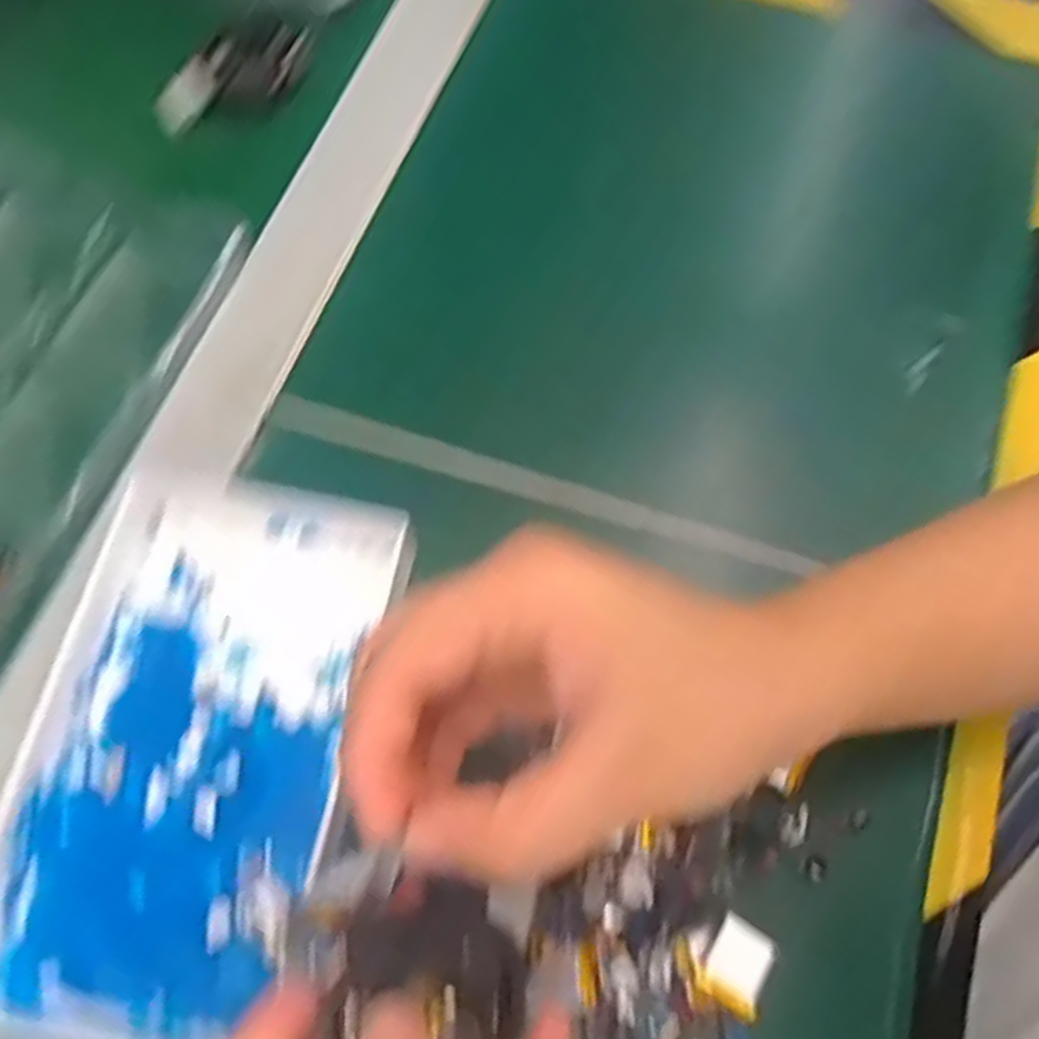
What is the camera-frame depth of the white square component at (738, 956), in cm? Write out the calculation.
Edges: (763, 933), (726, 1005)
Actual size parallel to the image plane ≈ 2.6 cm
Size in the image = √((763 - 726)² + (1005 - 933)²) = 81 px
Focal length ≈ 930 px
Depth = focal length × actual size / size in the image = 930 × 2.6 / 81 = 29.9 cm
